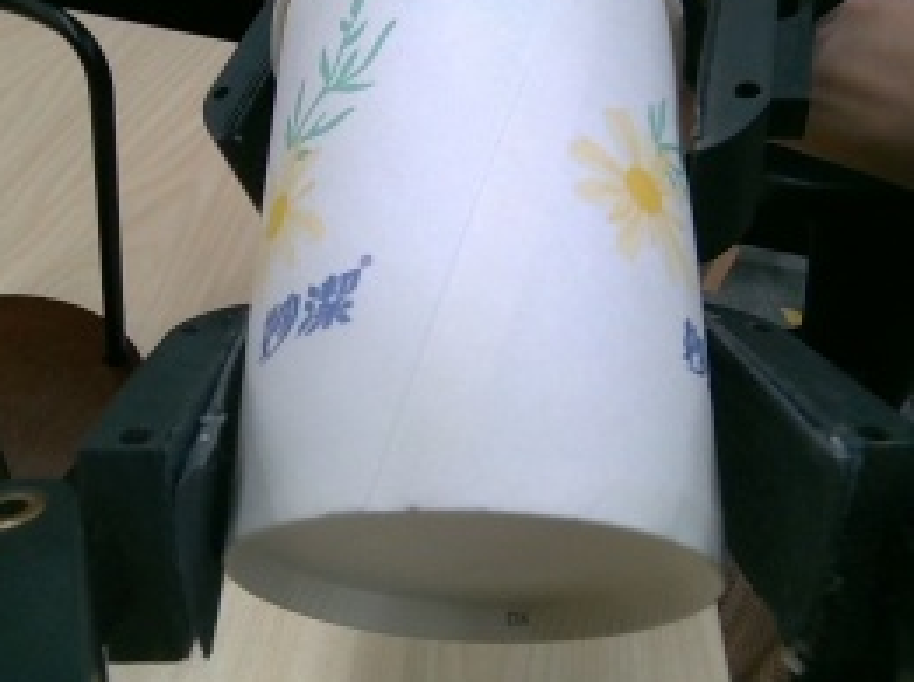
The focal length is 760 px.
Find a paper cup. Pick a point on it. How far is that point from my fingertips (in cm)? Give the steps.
Where the fingertips would meet: pixel (461, 361), depth: about 11.4 cm
Paper cup: pixel (481, 505), depth: about 5.7 cm
Ahead = object depth - fingertip depth = 5.7 - 11.4 = -5.7 cm
Right of the fingertips: about -0.3 cm
Down from the fingertips: about 0.7 cm
Distance = sqrt(ahead^2 + right^2 + down^2) = sqrt((-5.7)^2 + (-0.3)^2 + 0.7^2) = 5.8 cm
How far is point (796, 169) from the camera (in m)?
0.376
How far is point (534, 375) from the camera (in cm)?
6.1
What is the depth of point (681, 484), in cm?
6.4
